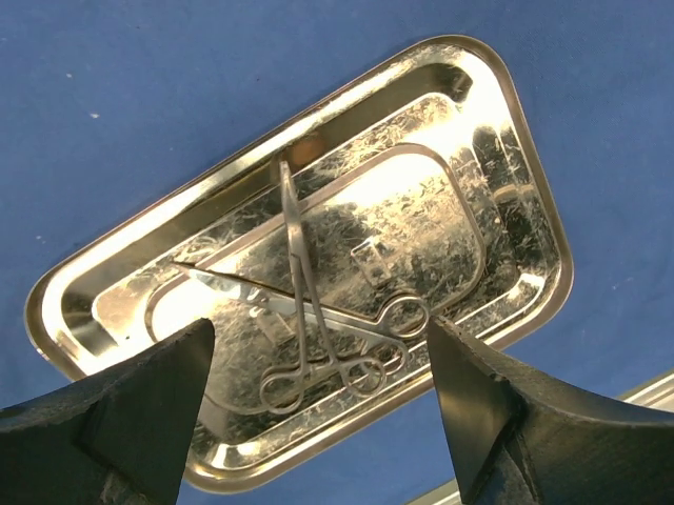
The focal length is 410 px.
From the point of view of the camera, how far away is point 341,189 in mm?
193

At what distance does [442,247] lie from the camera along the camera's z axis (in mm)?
212

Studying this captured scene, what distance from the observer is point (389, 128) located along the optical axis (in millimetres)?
186

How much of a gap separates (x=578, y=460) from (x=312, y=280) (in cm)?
15.8

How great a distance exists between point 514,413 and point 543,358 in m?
0.201

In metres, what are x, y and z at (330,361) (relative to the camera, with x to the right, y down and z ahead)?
(-0.008, 0.058, 0.225)

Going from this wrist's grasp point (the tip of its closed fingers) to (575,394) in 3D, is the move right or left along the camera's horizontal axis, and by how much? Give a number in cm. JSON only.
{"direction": "right", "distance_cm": 5.3}

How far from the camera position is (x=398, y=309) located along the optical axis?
0.725 feet

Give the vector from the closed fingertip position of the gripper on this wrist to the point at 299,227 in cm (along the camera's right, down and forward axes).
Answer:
(-1.3, -3.8, 4.8)

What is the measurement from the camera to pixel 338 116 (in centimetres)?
17.8

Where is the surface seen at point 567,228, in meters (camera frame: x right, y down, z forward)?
(0.120, -0.015, 0.219)

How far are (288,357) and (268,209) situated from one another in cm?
8.2

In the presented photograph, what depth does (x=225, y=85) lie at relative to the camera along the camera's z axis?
0.543 ft

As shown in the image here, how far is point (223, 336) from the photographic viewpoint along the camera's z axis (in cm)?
21.1

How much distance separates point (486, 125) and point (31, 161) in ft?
0.643

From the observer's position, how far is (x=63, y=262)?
18.1 centimetres

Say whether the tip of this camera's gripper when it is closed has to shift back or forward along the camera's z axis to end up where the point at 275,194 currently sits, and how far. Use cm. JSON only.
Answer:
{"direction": "forward", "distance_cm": 4.1}

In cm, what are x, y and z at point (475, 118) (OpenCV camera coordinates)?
(6.1, -6.3, 18.8)

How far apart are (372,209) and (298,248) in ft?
0.133

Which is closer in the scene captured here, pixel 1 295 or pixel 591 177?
pixel 1 295

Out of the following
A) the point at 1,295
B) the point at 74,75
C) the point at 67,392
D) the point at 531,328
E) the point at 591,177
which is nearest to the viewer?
the point at 67,392

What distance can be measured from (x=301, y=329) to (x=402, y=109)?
0.120 meters

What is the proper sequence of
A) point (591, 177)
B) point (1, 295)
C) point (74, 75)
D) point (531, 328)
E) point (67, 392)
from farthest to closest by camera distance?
1. point (531, 328)
2. point (591, 177)
3. point (1, 295)
4. point (74, 75)
5. point (67, 392)

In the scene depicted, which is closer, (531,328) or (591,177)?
(591,177)

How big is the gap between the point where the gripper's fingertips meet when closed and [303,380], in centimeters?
9.3

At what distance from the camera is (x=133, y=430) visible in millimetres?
88
